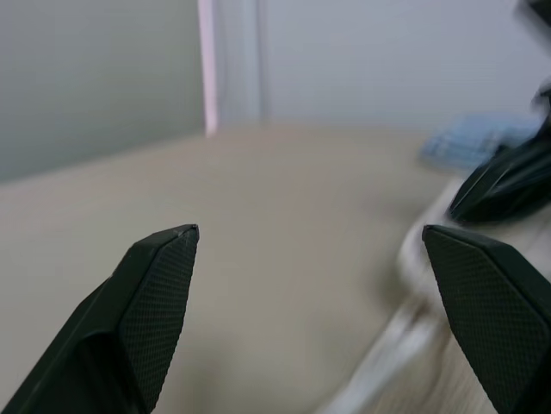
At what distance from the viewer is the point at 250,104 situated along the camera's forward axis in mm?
910

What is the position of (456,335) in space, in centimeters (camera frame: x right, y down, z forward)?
(4.6, 3.2, 8.5)

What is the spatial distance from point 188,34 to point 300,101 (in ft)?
1.020

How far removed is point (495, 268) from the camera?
0.230 ft

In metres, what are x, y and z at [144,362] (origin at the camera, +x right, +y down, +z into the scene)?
(-0.026, 0.030, 0.065)

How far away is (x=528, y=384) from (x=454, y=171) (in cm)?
35.3

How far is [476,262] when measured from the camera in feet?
0.251

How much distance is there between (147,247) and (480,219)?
140 mm

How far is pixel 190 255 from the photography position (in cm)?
9.7

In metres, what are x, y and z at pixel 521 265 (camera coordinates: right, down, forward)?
(0.051, 0.012, 0.070)

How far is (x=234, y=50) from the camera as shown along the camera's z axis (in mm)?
868

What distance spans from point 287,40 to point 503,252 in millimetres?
853

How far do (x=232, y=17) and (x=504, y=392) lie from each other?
37.18 inches

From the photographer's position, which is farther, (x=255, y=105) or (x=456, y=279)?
(x=255, y=105)

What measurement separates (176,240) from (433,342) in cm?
12.7

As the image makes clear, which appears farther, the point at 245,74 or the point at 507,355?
the point at 245,74

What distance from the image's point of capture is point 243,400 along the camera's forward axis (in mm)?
131

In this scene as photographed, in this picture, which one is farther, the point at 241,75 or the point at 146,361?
the point at 241,75

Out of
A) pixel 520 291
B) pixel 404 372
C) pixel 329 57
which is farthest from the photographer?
pixel 329 57

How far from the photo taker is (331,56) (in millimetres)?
786

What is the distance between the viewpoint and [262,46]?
85.2cm

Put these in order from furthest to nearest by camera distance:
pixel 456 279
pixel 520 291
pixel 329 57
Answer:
1. pixel 329 57
2. pixel 456 279
3. pixel 520 291

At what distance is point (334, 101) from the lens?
31.98 inches
